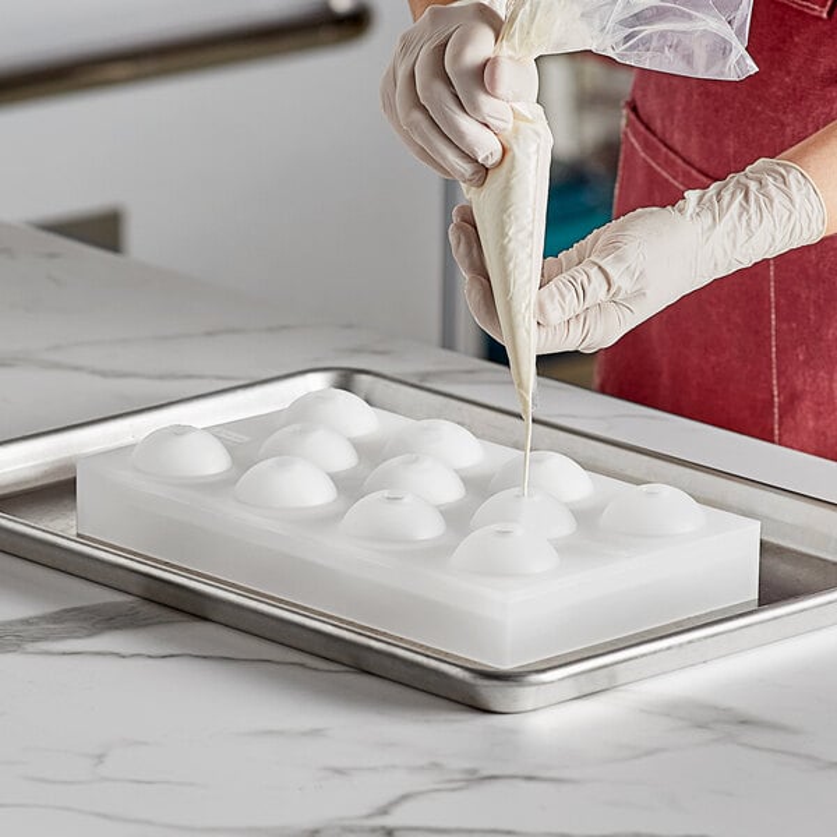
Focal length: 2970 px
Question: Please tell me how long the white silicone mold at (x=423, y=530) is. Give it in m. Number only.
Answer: 0.336

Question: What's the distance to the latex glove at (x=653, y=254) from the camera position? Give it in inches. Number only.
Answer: 63.3

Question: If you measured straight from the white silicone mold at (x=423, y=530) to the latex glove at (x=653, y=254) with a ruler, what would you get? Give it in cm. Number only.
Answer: 25.3

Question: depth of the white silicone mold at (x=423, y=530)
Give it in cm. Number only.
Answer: 144.1

